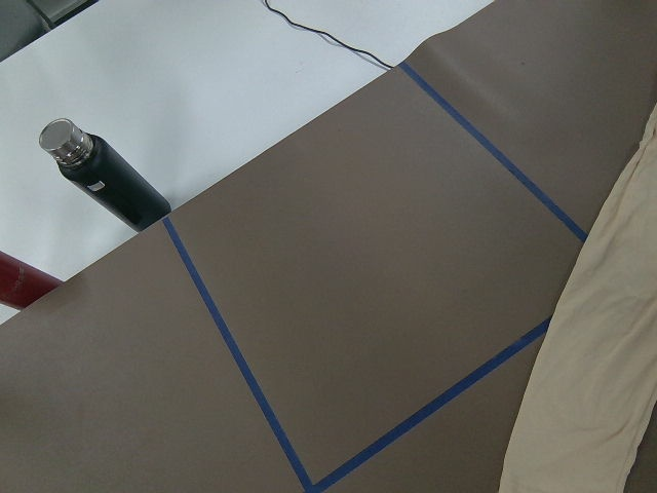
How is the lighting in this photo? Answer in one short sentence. The lighting is fairly dim but clear enough to see everything.
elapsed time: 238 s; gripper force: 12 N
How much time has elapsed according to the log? 238 seconds
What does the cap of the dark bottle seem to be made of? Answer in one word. Metal
How far does the spot at pixel <90, 387> sit from the black bottle at <103, 174> in mm? Answer in JSON. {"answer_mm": 279}
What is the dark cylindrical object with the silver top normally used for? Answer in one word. Drinking
Taking depth into account, what's the distance between the spot at pixel <643, 479> and the spot at pixel <426, 86> in mm? Answer in JSON. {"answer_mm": 516}
